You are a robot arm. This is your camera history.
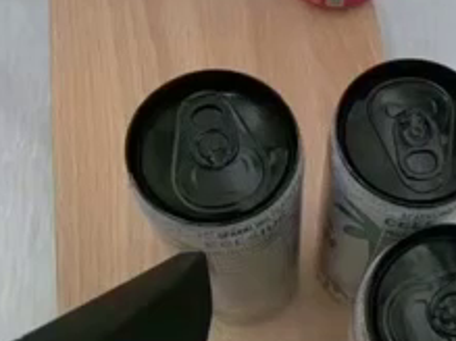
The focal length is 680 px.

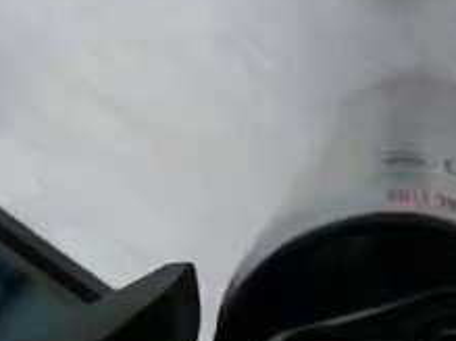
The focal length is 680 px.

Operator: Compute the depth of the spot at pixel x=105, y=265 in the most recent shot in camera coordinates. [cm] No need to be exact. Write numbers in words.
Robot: Twenty-nine centimetres.
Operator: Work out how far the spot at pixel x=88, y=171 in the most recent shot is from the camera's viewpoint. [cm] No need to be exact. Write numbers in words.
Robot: Twenty-eight centimetres.
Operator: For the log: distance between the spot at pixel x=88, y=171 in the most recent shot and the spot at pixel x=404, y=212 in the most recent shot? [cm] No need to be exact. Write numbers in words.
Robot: Twenty-one centimetres.
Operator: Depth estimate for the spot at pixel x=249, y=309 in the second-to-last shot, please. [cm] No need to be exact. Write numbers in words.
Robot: Thirty-two centimetres.
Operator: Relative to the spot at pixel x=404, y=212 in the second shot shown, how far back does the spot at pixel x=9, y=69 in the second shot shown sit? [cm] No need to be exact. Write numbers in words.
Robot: Nineteen centimetres.
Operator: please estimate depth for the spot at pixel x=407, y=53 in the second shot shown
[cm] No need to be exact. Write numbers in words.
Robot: Twenty-three centimetres.
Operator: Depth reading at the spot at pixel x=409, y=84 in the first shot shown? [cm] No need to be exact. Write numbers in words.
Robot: Twenty-two centimetres.
